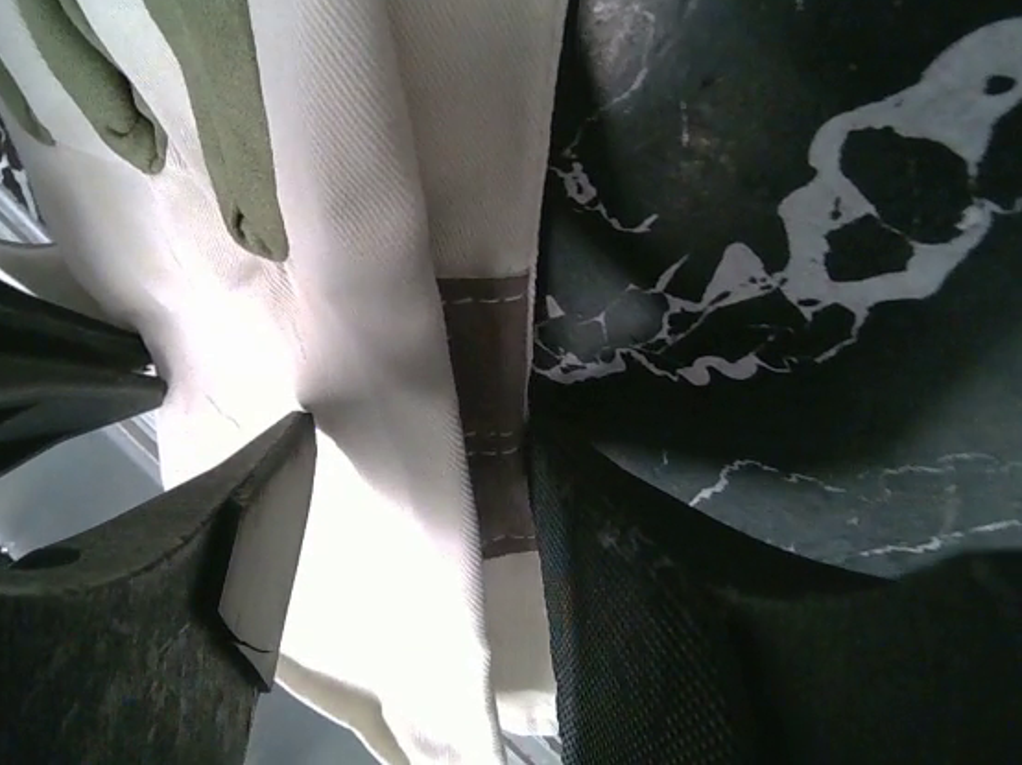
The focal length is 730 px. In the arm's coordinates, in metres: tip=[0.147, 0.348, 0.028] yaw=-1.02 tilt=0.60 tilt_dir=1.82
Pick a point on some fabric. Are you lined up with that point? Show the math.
Fabric: at (404, 0)
Where the gripper would land if lowered vertically: (420, 425)
Error right in the image ≈ 0.003 m
Error up in the image ≈ 0.085 m
Image right, in the arm's axes = (cos(yaw), sin(yaw)) = (cos(-1.02), sin(-1.02)) = (0.523, -0.852)
Image up, in the arm's axes = (-sin(yaw), cos(yaw)) = (0.852, 0.523)
Move = error right · image right + error up · image up = 0.003 · (0.523, -0.852) + 0.085 · (0.852, 0.523) = (0.074, 0.042) m
Goal = tip + move = (0.147, 0.348) + (0.074, 0.042) = (0.221, 0.390) m
Length of the move = √(0.074² + 0.042²) = 0.085 m
Lined up (within 0.02 m)? 0.085 ≥ 0.02, so no
